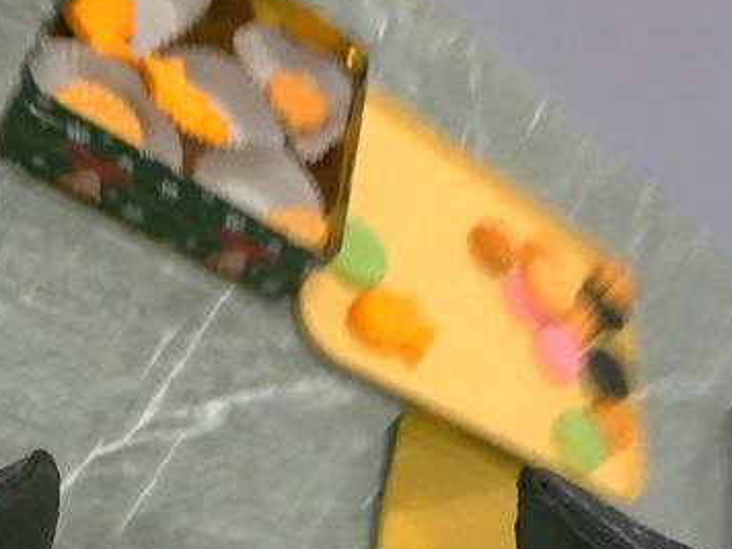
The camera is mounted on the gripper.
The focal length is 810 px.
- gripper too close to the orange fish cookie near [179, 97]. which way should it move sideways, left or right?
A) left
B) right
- B
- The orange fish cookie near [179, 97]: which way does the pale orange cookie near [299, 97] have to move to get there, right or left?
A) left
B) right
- A
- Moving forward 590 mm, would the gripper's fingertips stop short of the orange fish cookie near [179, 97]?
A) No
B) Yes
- A
